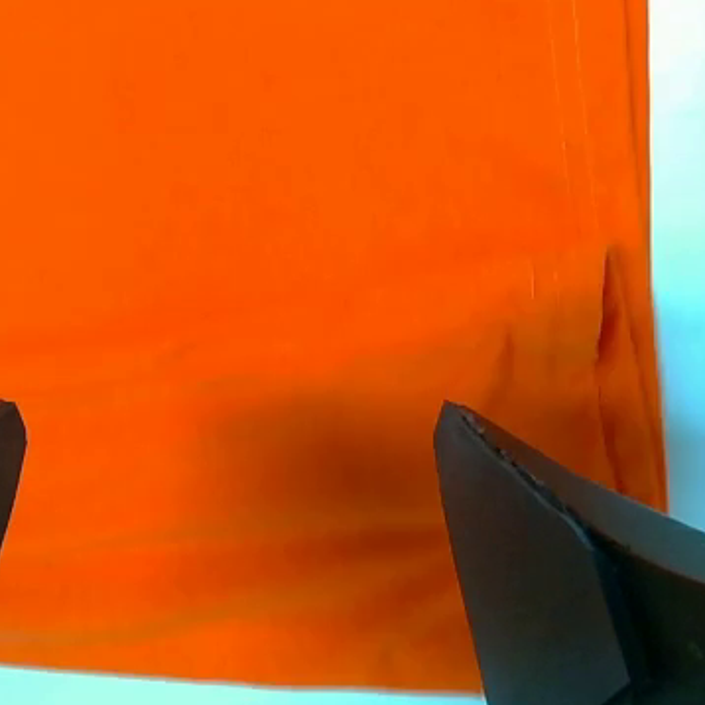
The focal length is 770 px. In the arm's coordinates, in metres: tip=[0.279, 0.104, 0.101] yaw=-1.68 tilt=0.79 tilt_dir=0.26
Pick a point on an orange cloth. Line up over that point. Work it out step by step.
Orange cloth: at (227, 160)
Spot straight below the gripper: (343, 342)
Error right in the picture ≈ -0.038 m
Error up in the picture ≈ 0.054 m
Picture right, in the arm's axes = (cos(yaw), sin(yaw)) = (cos(-1.68), sin(-1.68)) = (-0.109, -0.994)
Picture up, in the arm's axes = (-sin(yaw), cos(yaw)) = (0.994, -0.109)
Move = error right × picture right + error up × picture up = -0.038 × (-0.109, -0.994) + 0.054 × (0.994, -0.109) = (0.058, 0.032) m
New position = tip + move = (0.279, 0.104) + (0.058, 0.032) = (0.337, 0.136) m
Distance to move = √(0.058² + 0.032²) = 0.066 m
Lined up already (within 0.02 m)? 0.066 ≥ 0.02, so no
